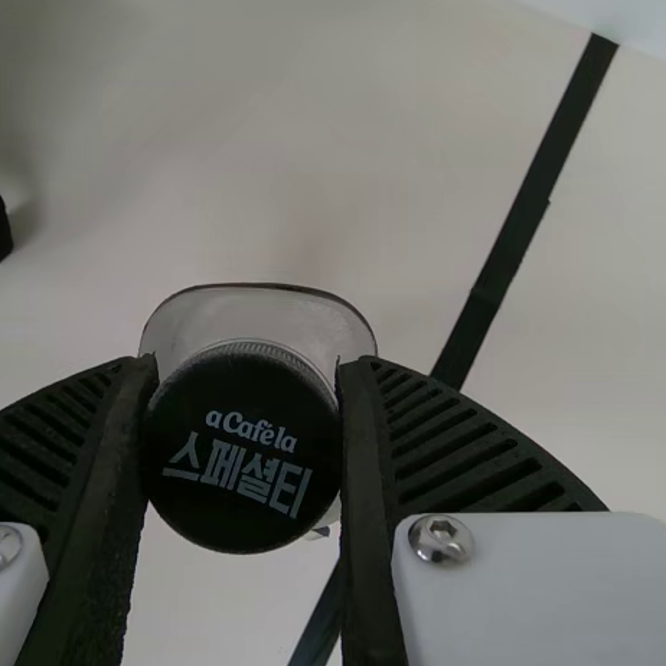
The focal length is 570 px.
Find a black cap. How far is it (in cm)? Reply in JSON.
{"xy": [244, 434], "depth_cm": 9.9}
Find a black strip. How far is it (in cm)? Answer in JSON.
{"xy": [532, 201], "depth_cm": 33.6}
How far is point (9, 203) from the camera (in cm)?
35.0
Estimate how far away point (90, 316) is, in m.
0.335
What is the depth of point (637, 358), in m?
0.318
